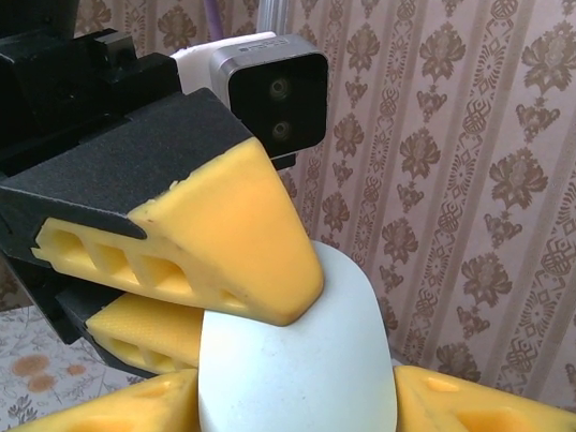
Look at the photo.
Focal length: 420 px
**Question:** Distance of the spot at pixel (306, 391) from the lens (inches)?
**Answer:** 3

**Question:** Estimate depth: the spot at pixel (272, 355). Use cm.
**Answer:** 8

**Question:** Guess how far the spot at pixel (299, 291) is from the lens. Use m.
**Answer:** 0.09

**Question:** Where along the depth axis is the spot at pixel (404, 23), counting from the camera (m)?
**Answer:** 0.60

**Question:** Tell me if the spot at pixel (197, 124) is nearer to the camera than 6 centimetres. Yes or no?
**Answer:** No.

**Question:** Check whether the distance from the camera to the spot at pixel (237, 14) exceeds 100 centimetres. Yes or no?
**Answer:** No.

